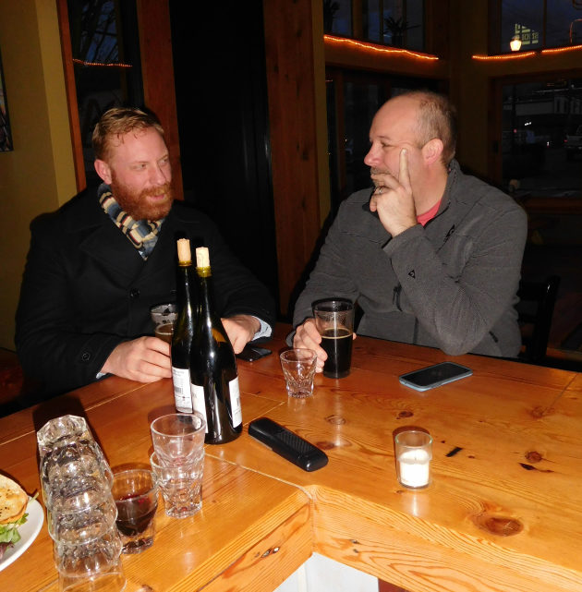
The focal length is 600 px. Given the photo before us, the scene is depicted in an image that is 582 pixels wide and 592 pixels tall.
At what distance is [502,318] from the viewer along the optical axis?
6.34ft

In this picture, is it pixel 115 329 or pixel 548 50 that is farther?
pixel 548 50

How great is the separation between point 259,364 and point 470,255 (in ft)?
2.40

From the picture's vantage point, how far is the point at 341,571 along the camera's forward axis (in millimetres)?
1165

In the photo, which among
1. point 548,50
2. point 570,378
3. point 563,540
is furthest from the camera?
point 548,50

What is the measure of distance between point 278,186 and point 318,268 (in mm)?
2500

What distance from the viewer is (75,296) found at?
82.5 inches

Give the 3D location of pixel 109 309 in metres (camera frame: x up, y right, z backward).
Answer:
(-0.05, -0.65, -2.15)

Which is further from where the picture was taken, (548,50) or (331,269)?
(548,50)

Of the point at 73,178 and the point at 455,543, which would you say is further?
the point at 73,178

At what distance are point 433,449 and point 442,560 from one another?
0.24 m

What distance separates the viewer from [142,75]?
11.1ft

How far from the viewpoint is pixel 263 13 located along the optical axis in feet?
14.4

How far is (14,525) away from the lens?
0.90 metres

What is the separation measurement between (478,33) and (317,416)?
27.1 feet

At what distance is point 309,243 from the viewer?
463 centimetres

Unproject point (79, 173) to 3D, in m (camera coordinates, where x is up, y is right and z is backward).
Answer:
(0.63, -1.08, -3.07)

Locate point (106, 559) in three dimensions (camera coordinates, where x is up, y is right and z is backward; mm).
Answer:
(-368, -258, -843)

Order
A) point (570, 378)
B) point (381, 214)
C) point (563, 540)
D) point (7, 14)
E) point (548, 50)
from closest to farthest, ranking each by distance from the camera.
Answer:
point (563, 540) → point (570, 378) → point (381, 214) → point (7, 14) → point (548, 50)

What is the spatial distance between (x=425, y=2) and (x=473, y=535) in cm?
818

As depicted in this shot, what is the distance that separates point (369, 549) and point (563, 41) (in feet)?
27.6

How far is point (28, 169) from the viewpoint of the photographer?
3146 millimetres

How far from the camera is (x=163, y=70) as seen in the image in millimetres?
3469
